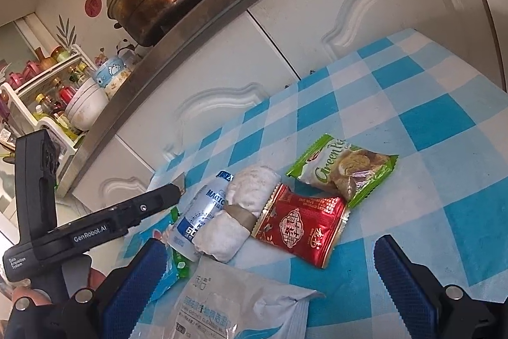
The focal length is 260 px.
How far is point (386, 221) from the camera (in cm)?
15.6
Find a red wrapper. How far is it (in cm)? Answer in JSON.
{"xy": [300, 225], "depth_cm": 17.9}
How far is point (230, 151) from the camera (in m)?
0.390
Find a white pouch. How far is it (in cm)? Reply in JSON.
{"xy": [238, 330], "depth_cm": 13.9}
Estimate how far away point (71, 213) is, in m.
0.734
